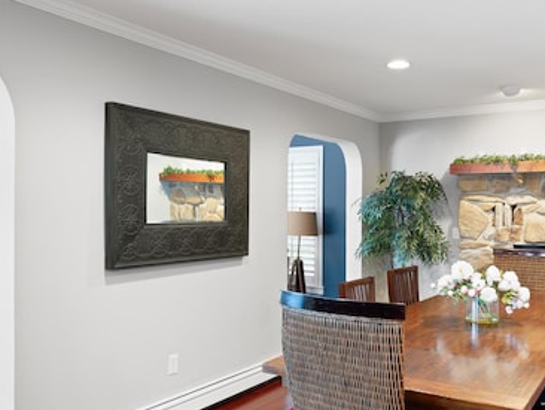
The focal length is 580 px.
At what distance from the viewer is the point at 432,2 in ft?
8.97

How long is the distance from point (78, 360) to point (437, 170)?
3800 millimetres

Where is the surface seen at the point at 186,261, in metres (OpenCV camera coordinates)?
(-0.52, 0.35, 3.66)

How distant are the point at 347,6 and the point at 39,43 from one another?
1.50 metres

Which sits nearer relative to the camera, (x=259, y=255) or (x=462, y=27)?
(x=462, y=27)

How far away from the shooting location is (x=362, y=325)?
170 centimetres

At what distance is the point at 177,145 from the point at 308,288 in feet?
11.8

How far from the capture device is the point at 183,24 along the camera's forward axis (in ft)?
10.5

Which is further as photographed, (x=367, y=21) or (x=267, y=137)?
(x=267, y=137)

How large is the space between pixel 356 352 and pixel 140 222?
1921 mm

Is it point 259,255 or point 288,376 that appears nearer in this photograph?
point 288,376

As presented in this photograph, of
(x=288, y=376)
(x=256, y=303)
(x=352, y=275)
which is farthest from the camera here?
(x=352, y=275)

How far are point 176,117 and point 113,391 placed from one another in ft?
5.24

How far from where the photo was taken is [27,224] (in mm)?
2843

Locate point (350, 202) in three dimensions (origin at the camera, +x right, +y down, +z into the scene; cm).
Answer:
(80, -3, 582)

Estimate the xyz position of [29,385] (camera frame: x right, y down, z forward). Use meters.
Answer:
(-1.14, 0.85, 2.85)

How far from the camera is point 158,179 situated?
136 inches

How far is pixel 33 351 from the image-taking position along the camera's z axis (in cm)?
287

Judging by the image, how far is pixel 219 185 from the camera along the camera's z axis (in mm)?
3903

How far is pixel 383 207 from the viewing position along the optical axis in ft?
17.7

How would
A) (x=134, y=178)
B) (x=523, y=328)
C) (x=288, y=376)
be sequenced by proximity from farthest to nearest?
(x=134, y=178), (x=523, y=328), (x=288, y=376)

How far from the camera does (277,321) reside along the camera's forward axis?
4515 millimetres

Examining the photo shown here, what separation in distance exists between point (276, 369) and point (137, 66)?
1.97m
